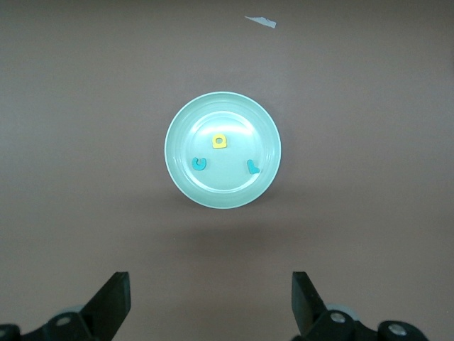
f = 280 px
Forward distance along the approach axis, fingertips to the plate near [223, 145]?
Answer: Around 32.7 centimeters
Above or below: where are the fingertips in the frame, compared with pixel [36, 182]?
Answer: Below
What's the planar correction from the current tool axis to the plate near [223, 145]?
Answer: Left 0.1 centimeters / up 8.2 centimeters
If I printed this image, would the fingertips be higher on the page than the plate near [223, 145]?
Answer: No
